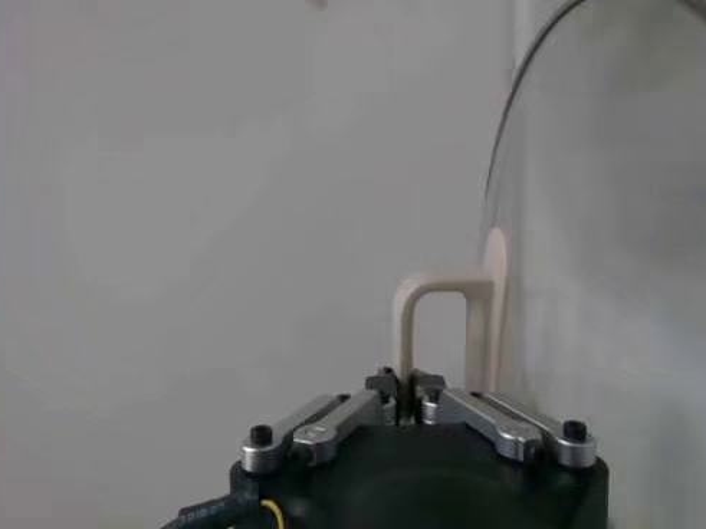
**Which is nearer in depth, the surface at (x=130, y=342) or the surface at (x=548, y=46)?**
The surface at (x=548, y=46)

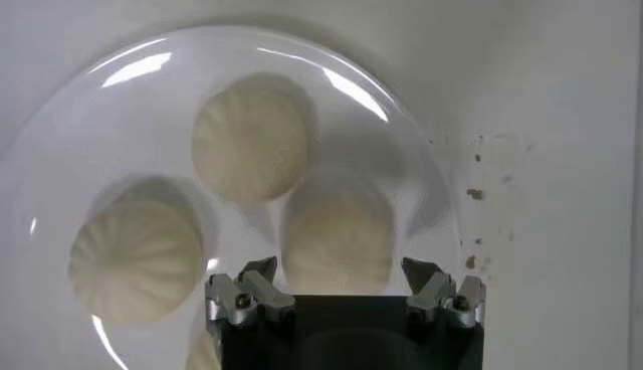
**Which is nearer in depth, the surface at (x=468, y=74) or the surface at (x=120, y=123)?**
The surface at (x=120, y=123)

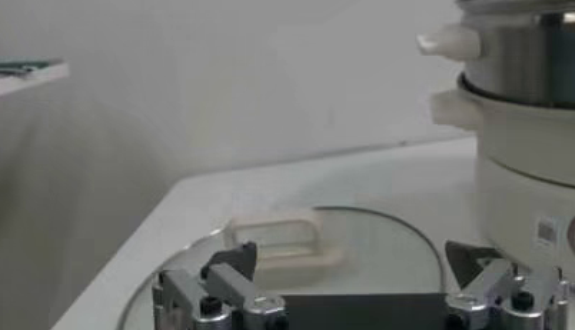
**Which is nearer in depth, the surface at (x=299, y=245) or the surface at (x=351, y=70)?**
The surface at (x=299, y=245)

